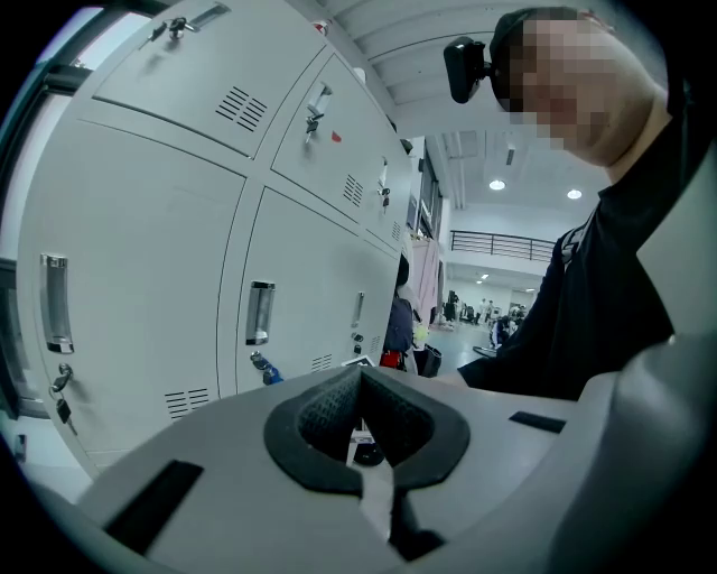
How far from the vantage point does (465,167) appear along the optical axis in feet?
12.057

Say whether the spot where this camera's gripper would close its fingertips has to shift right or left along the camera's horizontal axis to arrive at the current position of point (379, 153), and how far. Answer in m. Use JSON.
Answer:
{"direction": "right", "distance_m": 0.056}

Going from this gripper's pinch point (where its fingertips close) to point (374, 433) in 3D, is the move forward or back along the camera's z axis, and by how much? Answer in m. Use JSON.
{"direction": "back", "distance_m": 0.026}

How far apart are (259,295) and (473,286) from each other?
5.890 meters

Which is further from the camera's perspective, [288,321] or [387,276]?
[387,276]

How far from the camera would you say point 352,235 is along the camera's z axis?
16.62 inches

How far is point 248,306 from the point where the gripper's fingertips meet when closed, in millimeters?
221

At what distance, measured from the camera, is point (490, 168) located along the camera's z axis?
3335 millimetres

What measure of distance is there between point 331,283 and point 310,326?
108mm

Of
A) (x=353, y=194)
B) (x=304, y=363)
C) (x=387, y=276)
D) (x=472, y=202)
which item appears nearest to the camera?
(x=304, y=363)

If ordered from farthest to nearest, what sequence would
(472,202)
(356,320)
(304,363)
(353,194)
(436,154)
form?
(472,202) > (436,154) > (356,320) > (353,194) > (304,363)

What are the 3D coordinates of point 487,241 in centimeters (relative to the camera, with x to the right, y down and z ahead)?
(394.0, -134.7, 437.4)

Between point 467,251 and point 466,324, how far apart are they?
2282 mm

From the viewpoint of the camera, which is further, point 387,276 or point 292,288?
point 387,276

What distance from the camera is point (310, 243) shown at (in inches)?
12.58

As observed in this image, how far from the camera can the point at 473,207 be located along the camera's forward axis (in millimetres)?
4523

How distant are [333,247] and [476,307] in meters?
5.794

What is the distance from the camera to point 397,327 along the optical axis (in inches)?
40.71

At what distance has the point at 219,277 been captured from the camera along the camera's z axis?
0.193m

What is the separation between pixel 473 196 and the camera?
4.451 metres

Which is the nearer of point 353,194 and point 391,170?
point 353,194

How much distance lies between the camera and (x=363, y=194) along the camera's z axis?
43.1 centimetres

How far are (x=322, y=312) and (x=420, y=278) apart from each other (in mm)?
1108

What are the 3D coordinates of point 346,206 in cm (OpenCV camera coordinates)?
(-3.0, -19.0, 38.5)

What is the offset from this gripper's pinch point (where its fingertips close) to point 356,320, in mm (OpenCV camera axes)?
(-15, 51, 392)

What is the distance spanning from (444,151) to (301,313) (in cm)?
508.0

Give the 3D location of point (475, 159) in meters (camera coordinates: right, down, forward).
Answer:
(3.056, -3.312, 3.313)
